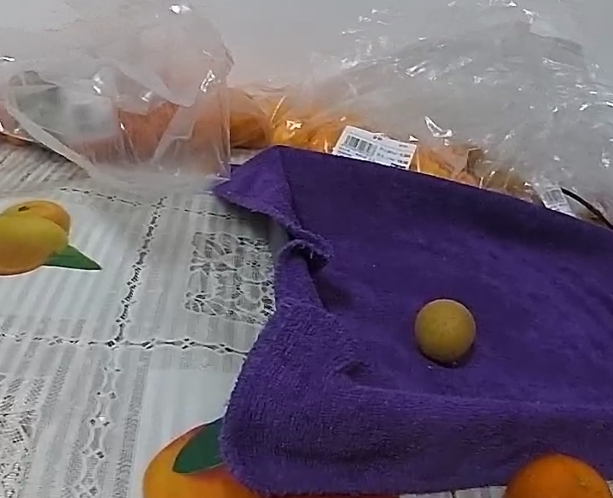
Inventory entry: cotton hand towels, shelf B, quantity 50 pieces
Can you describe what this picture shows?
A small round yellowish-brown ball rests on a purple cloth laid over a fruit-patterned tablecloth, with clear plastic bags holding orange items behind it.
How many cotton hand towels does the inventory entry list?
The entry lists 50 pieces.
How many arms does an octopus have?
An octopus has eight arms.
If you stretched a string from point 204,285 straight to the point located at 480,437, how long would it be?
0.138 meters.
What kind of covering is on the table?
The table has a whitish tablecloth with a lace-like pattern and printed fruit.
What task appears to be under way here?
Possibly picking up or placing a small ball
